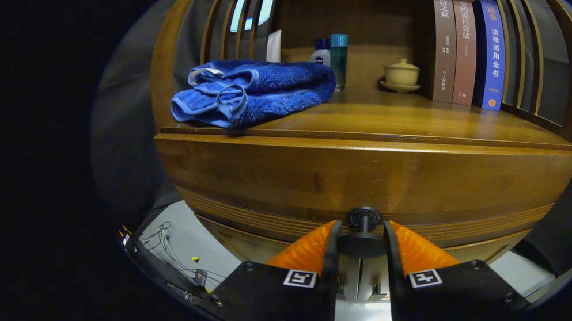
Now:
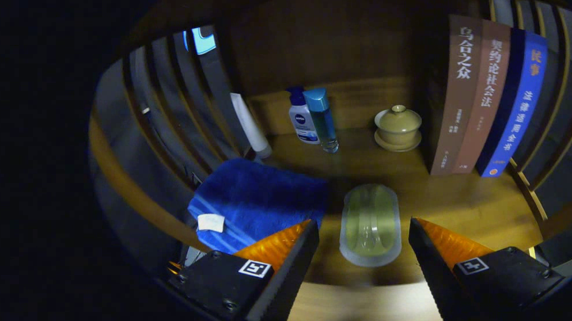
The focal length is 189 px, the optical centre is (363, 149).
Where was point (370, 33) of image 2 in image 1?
[385, 15]
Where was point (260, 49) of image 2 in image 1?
[302, 16]
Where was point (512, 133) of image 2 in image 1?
[495, 60]
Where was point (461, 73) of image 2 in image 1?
[443, 14]
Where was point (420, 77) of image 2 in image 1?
[420, 49]
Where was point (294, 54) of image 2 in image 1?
[326, 22]
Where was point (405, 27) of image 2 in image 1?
[410, 15]
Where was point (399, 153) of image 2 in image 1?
[405, 93]
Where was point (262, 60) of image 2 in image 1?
[300, 24]
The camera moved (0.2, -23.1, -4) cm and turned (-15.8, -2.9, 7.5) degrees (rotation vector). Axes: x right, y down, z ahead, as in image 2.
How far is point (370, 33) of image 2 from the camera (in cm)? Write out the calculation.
Match in image 1: (385, 15)
Lens distortion: too large to triangulate
Estimated depth ~ 26.9 cm
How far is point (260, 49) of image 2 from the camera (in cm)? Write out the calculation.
Match in image 1: (302, 16)
Lens distortion: too large to triangulate
Estimated depth ~ 28.2 cm
